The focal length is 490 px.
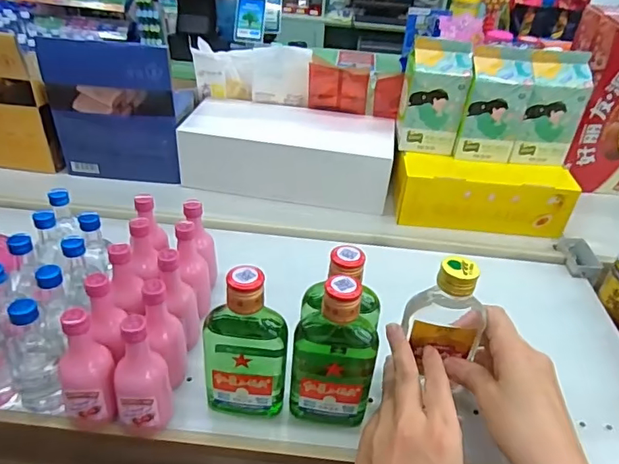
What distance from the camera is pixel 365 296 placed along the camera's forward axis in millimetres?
388

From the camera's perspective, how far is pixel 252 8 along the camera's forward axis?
2.193 m

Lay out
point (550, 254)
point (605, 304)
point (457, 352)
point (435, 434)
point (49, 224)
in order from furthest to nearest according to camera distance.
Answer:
point (550, 254) > point (605, 304) > point (49, 224) > point (457, 352) > point (435, 434)

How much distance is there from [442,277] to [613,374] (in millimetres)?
224

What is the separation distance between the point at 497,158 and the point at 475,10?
6.237 feet

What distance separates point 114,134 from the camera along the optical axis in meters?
0.662

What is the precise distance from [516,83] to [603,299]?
269mm

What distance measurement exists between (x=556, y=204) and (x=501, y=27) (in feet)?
6.646

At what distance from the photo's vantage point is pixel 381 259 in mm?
568

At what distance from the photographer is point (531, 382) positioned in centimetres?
34.0

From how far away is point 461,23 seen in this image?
224.6cm

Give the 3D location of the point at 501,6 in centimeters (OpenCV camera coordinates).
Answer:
(88.9, -104.1, 226.2)

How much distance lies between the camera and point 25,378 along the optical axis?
14.29 inches

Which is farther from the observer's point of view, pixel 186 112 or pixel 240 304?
pixel 186 112

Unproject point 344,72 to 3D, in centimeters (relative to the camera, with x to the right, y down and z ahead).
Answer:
(4.8, -22.3, 68.5)

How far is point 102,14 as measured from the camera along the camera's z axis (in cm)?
239.9

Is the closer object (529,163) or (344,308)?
(344,308)

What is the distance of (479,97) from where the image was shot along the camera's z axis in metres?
0.595

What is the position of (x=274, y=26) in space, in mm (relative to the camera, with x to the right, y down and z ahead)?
(-174, -1017, 2413)

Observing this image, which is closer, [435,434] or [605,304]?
[435,434]

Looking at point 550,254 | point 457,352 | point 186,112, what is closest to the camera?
point 457,352

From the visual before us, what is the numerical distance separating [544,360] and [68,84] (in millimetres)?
612

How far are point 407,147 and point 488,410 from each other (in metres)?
0.391
